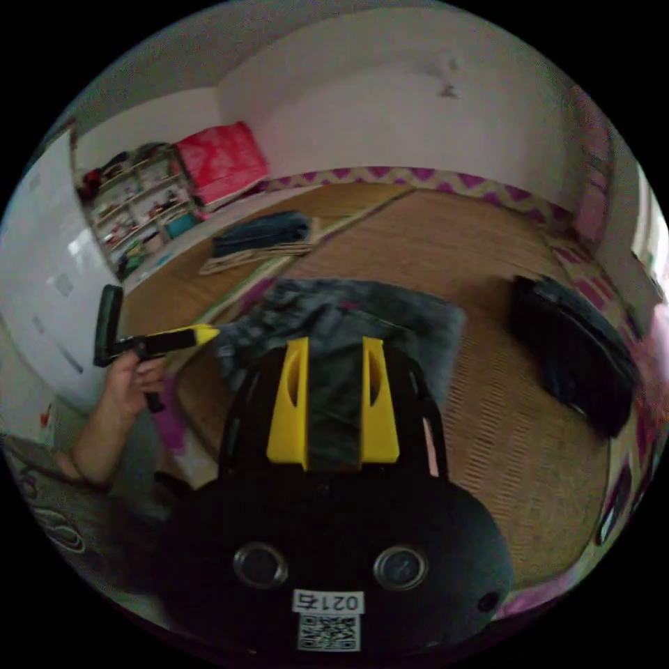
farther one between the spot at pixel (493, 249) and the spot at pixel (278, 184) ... the spot at pixel (278, 184)
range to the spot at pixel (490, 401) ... 9 inches
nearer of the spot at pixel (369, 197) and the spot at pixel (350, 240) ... the spot at pixel (350, 240)
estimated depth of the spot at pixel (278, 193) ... 75 inches
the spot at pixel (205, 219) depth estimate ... 73 inches
